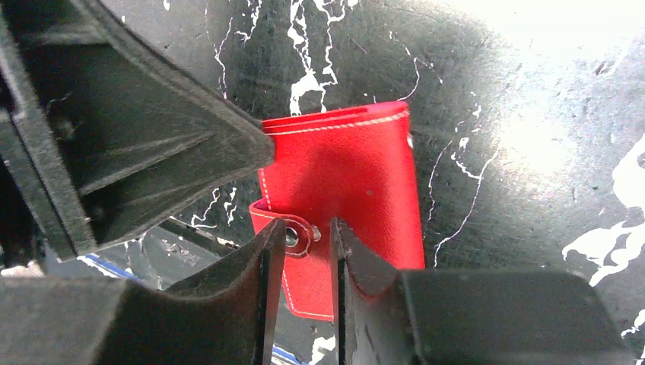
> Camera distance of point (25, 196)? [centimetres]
8.0 centimetres.
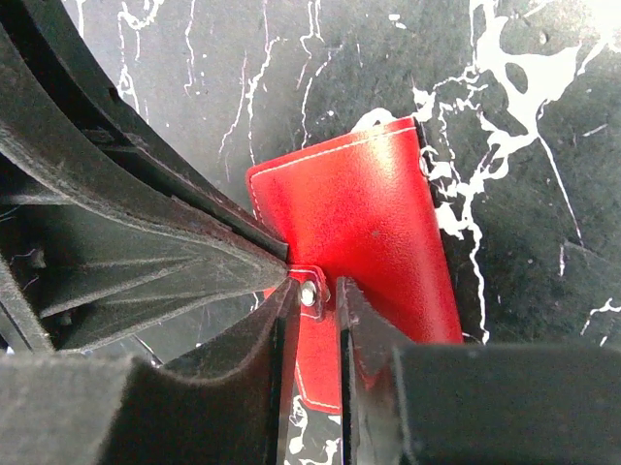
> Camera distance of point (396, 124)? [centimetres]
13.5 centimetres.
